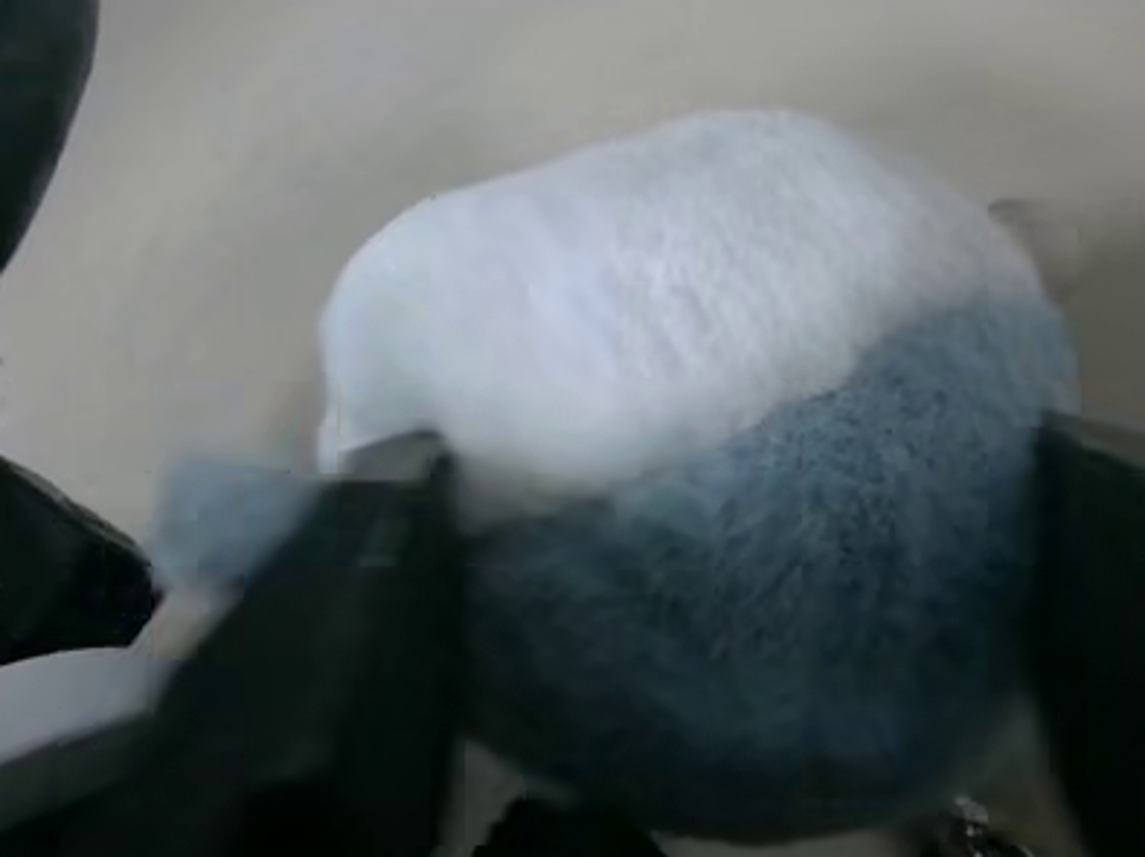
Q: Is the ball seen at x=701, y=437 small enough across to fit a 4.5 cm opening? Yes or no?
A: No.
